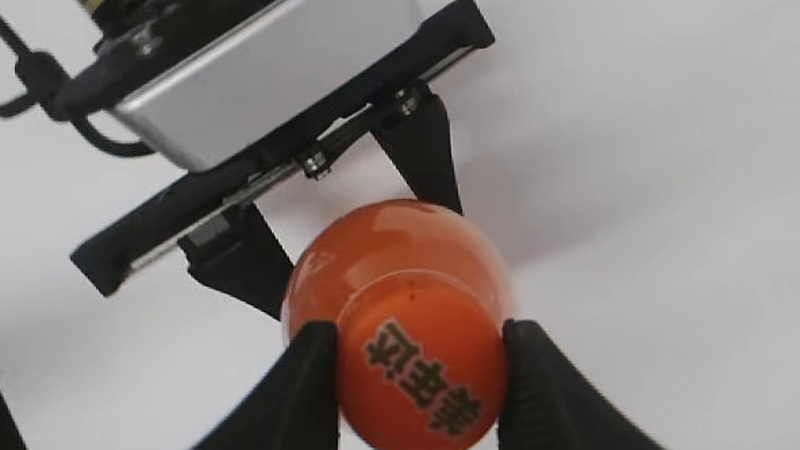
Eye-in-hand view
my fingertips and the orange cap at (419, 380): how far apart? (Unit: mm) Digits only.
16
